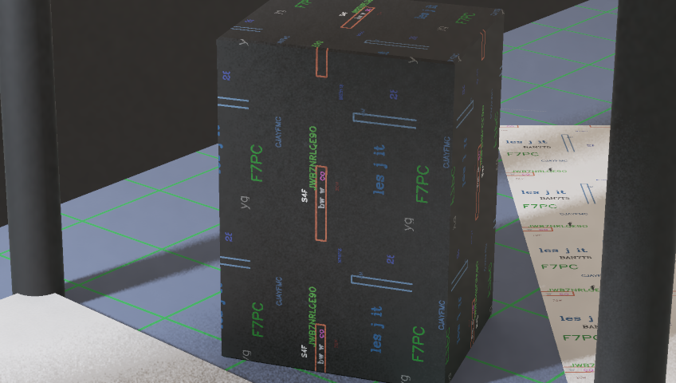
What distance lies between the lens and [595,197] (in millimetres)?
844

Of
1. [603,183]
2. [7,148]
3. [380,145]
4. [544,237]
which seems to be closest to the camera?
[380,145]

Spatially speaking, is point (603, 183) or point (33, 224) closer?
point (33, 224)

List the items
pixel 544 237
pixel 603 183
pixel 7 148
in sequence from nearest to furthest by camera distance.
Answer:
pixel 7 148 < pixel 544 237 < pixel 603 183

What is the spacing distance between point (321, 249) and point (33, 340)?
0.113 meters

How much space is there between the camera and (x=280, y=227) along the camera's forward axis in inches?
26.24

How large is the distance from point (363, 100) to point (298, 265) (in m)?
0.068

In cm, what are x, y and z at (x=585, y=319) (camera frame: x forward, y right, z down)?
(72.5, 9.5, 4.9)

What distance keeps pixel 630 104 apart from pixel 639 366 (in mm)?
76

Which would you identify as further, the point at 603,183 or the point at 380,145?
the point at 603,183

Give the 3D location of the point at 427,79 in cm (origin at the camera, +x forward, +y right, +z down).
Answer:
(62.9, 3.0, -3.7)

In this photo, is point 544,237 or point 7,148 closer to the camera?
point 7,148

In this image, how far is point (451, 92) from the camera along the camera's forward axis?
0.628 metres

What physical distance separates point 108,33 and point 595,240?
3122 millimetres

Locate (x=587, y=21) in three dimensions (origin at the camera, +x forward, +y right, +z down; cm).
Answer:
(110.3, 14.5, -9.9)

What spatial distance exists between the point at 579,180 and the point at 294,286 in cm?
23.1

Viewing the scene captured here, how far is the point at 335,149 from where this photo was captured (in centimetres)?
64.9

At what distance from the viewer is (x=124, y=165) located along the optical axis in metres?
3.146

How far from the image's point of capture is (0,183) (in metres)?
3.067

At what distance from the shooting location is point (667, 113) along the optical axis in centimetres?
50.1

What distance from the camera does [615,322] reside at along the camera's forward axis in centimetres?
52.6

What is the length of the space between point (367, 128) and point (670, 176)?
0.156 m

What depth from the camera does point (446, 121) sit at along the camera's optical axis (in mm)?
632
